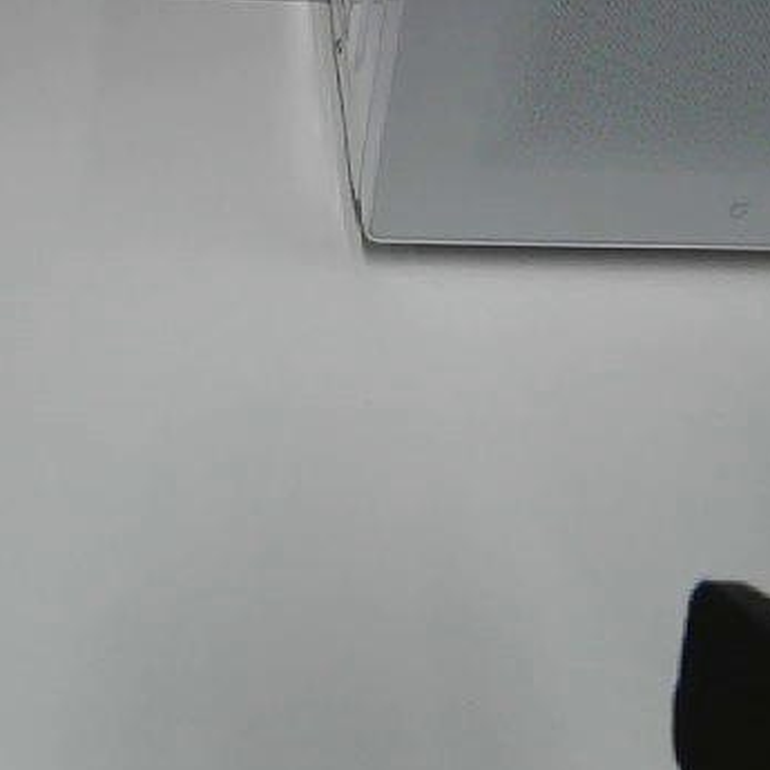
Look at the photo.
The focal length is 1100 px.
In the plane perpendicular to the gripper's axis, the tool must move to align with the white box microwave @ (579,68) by 12.8 cm to the right and 3.0 cm up.
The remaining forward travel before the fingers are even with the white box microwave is 36.5 cm.
